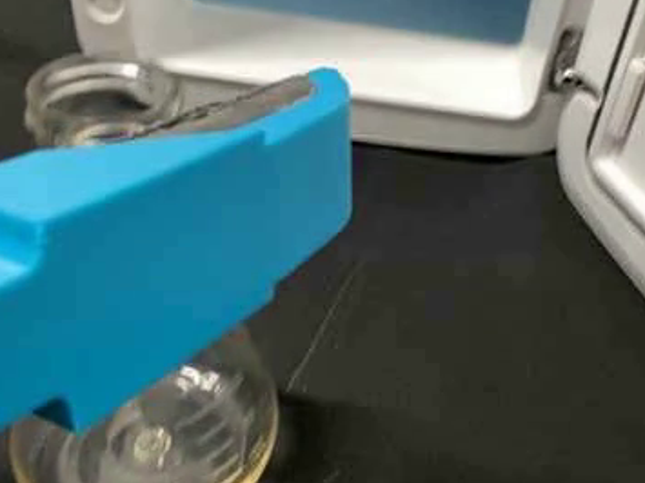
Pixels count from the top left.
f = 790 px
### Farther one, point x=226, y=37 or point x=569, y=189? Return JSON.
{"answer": "point x=226, y=37"}

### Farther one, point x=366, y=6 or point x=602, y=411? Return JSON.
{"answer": "point x=366, y=6"}

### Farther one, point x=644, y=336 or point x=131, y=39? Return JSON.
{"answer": "point x=131, y=39"}

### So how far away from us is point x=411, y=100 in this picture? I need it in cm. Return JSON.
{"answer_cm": 41.2}

